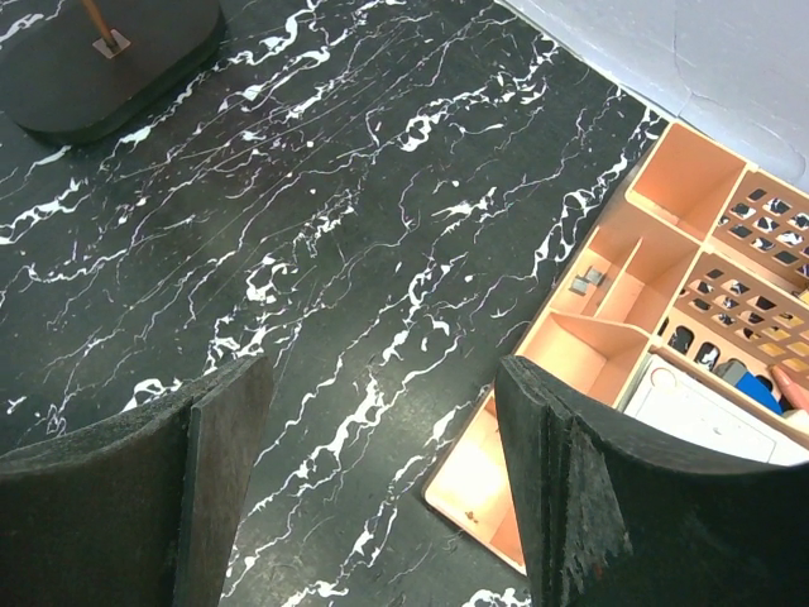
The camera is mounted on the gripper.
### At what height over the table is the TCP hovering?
Roughly 240 mm.

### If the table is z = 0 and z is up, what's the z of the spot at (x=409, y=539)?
Roughly 0 mm.

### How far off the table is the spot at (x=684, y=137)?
Roughly 82 mm.

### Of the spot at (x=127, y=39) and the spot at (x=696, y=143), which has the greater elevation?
The spot at (x=696, y=143).

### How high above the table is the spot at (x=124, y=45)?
Roughly 19 mm.

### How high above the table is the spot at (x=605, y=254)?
Roughly 18 mm.

